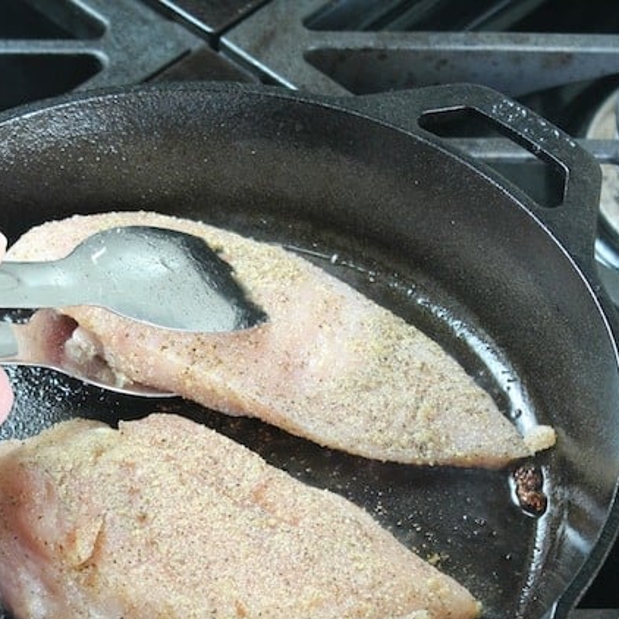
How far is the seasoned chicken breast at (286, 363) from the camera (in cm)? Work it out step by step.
Endpoints: (6, 254), (557, 438)
Actual size ≈ 21.3 cm
Size in the image = √((557 - 6)² + (438 - 254)²) = 581 px
Focal length ≈ 1940 px
Distance = focal length × actual size / size in the image = 1940 × 21.3 / 581 = 71.1 cm
